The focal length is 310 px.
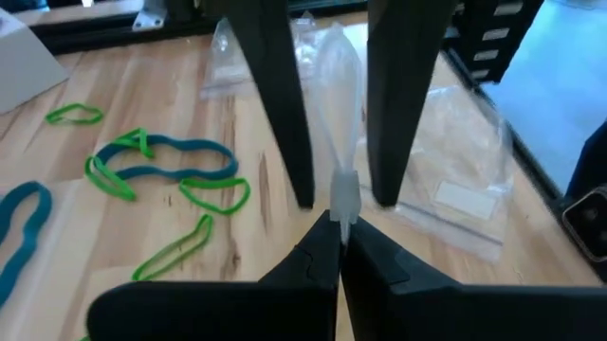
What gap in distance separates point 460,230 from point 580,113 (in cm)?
126.1

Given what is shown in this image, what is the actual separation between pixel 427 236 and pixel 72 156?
1.286 ft

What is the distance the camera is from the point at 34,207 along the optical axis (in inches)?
12.22

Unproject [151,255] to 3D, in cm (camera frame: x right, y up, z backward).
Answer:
(-13.7, -7.3, -27.0)

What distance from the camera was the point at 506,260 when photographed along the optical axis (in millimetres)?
244

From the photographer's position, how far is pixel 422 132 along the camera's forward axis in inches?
13.07

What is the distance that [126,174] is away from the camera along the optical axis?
32.1 cm

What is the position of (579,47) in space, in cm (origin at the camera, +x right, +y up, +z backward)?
(120.8, 55.5, -134.6)

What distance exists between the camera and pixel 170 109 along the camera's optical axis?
391 mm

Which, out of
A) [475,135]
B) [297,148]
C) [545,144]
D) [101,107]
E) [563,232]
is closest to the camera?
[297,148]

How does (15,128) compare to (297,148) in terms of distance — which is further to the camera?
(15,128)

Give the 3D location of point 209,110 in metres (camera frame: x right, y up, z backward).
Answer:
(-0.122, 0.079, -0.384)

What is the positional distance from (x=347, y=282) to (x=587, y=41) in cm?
189.3

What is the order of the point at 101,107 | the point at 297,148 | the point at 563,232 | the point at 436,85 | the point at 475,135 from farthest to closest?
the point at 101,107 → the point at 436,85 → the point at 475,135 → the point at 563,232 → the point at 297,148

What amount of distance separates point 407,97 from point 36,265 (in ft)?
1.134

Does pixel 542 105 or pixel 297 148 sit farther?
pixel 542 105

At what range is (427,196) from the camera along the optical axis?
285 millimetres

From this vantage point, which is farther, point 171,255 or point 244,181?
point 244,181

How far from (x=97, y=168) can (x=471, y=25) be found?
1.946 feet

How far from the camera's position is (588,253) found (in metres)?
0.233

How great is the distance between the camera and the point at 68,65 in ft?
1.552

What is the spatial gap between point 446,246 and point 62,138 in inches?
17.52

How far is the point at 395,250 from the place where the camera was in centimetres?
7.3
